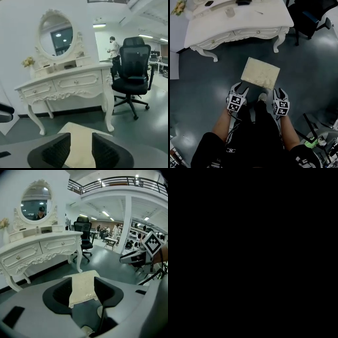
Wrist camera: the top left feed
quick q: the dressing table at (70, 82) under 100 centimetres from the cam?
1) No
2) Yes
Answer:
2) Yes
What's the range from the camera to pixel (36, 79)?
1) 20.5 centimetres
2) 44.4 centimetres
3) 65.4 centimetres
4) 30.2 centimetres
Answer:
3) 65.4 centimetres
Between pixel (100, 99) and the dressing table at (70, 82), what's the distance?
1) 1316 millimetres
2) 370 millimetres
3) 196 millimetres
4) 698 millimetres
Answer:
4) 698 millimetres
